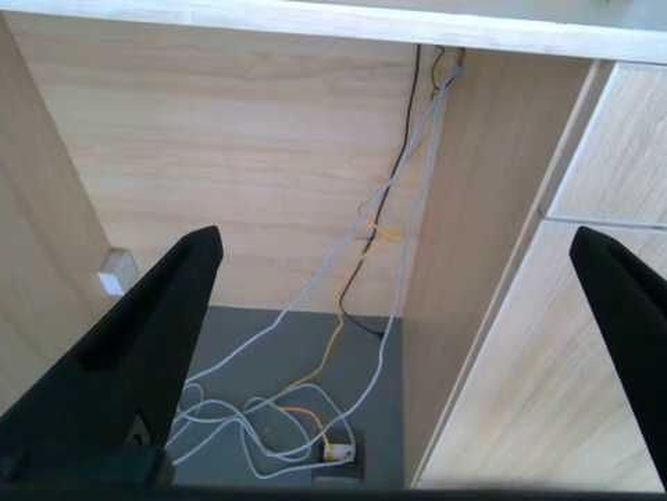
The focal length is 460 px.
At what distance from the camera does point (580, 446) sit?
64.3 centimetres

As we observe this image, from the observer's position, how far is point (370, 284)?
116.7 centimetres

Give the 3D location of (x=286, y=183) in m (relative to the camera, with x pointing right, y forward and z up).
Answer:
(-0.093, 0.989, 0.138)

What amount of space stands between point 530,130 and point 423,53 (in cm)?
42.5

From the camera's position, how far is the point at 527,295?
42.8 cm

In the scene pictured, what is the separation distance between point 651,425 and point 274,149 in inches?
35.29

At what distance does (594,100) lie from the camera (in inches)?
11.63

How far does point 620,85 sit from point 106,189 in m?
1.02

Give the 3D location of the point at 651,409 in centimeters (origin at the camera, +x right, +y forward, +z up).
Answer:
(6.4, 9.0, -3.2)

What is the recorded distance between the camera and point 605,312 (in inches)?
4.28

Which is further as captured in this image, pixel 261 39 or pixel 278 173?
pixel 278 173

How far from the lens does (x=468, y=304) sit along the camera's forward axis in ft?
1.86

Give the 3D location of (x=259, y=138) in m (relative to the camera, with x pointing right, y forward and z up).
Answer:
(-0.140, 0.925, 0.214)

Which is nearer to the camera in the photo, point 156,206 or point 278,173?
point 278,173

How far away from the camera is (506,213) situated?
44.9 centimetres

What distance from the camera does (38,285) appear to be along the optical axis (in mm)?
941

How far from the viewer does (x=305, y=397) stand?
1.12 meters

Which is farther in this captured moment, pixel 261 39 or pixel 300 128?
pixel 300 128

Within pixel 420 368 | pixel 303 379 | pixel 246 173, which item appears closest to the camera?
pixel 420 368

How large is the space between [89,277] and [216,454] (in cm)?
48.4

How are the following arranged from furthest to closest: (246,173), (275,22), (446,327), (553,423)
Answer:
1. (246,173)
2. (446,327)
3. (553,423)
4. (275,22)

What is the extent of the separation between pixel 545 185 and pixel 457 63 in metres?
0.46

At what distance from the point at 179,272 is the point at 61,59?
93.1cm
